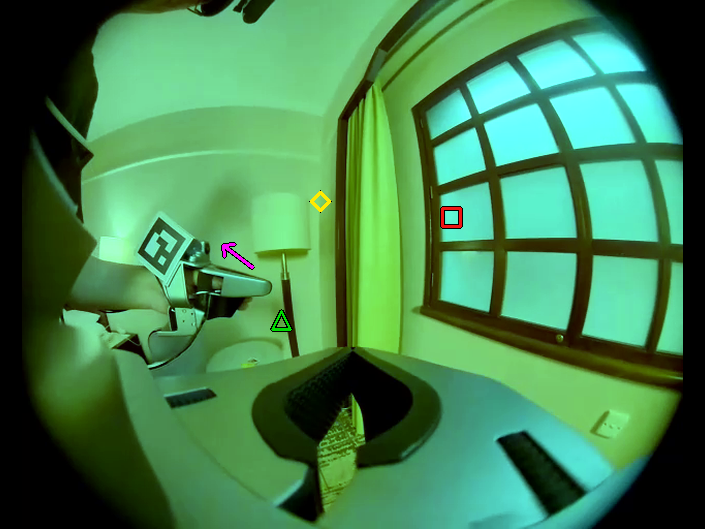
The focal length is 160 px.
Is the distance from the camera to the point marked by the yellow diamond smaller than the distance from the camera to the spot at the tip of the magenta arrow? No
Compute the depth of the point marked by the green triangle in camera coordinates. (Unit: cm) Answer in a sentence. The point marked by the green triangle lies at roughly 124.4 cm from the camera.
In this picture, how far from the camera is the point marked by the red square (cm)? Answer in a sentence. The depth at the point marked by the red square is 57.8 cm.
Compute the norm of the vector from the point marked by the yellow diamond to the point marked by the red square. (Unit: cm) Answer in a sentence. The distance from the point marked by the yellow diamond to the point marked by the red square is 116.5 cm.
